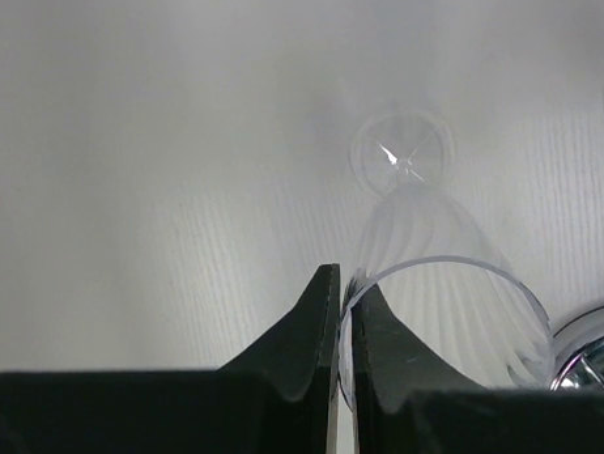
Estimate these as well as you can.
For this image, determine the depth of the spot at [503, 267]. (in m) 0.321 metres
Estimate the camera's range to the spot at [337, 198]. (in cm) 32.8 centimetres
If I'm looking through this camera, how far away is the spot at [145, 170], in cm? 34.4 centimetres
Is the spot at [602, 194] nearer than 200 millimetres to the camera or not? no
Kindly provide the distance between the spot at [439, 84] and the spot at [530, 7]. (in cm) 6.7 centimetres
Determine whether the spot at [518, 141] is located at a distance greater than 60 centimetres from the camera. no
